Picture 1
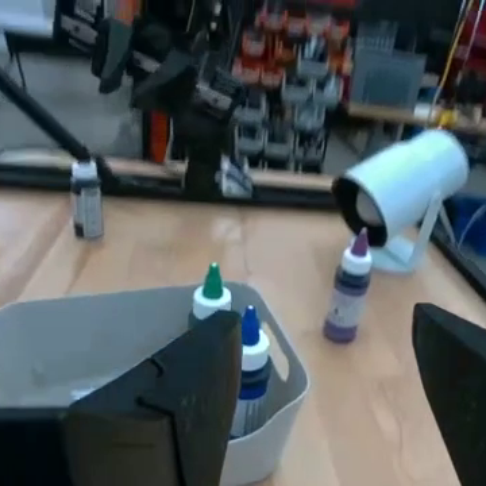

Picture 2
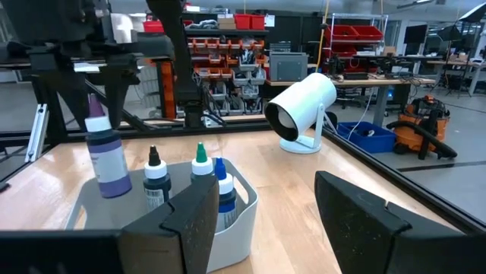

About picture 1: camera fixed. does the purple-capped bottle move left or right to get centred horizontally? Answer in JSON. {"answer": "left"}
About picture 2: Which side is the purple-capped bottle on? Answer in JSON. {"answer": "left"}
